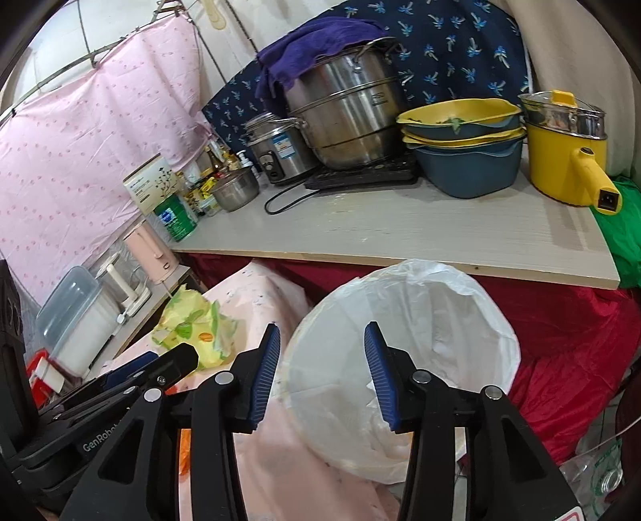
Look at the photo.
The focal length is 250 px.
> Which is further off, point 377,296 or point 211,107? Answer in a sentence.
Depth comparison of point 377,296 and point 211,107: the farther is point 211,107.
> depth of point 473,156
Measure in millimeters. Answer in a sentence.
Point 473,156 lies at roughly 285mm from the camera.
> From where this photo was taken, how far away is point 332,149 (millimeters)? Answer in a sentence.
Relative to the camera, point 332,149 sits at a depth of 515mm.
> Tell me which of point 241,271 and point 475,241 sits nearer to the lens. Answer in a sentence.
Between point 475,241 and point 241,271, the nearer to the camera turns out to be point 475,241.
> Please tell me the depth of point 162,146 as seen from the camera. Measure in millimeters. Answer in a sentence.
From the lens, point 162,146 is about 948mm away.
